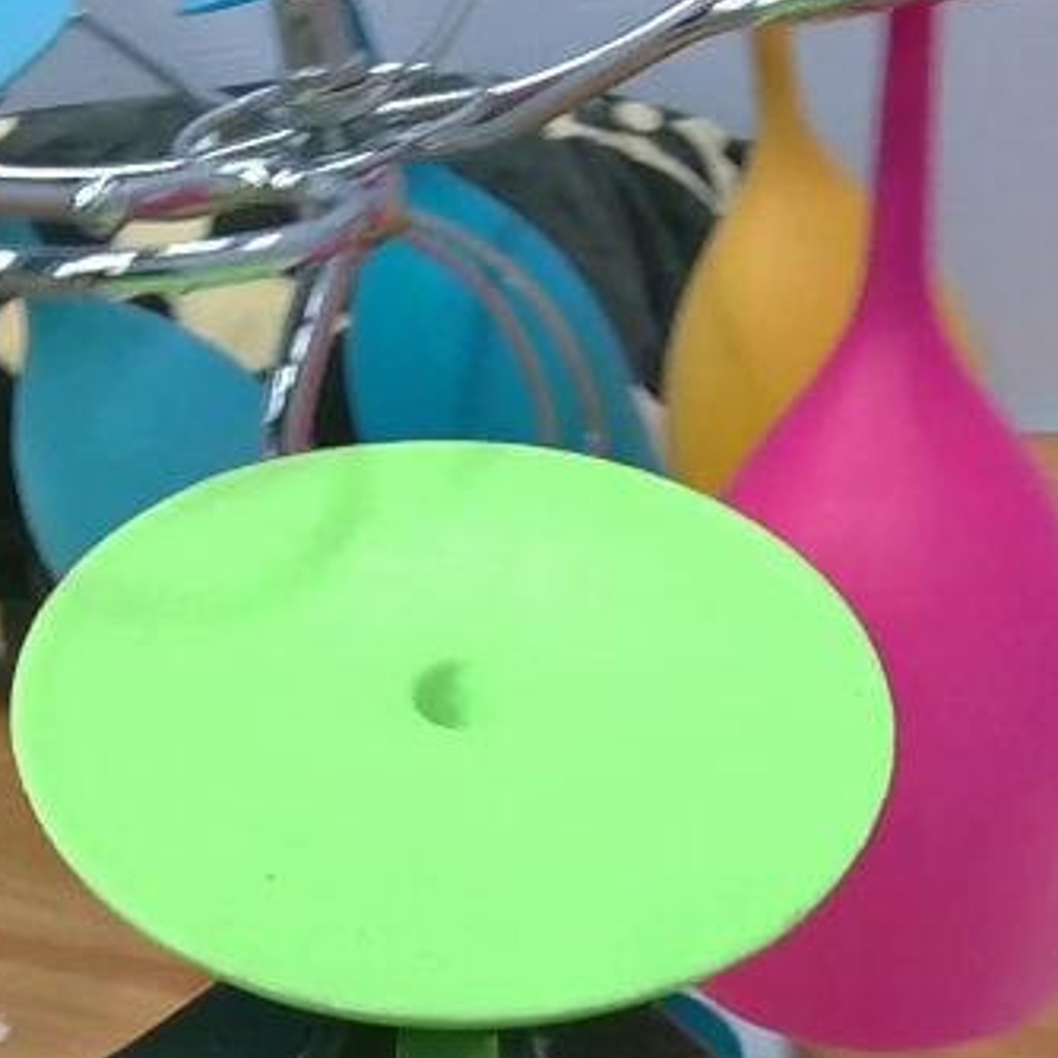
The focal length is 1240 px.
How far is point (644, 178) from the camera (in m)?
0.544
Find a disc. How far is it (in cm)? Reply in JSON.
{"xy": [438, 736], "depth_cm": 10.3}
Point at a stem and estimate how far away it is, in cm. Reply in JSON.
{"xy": [898, 270], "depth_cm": 17.6}
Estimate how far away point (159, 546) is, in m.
0.117
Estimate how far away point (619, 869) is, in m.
0.093
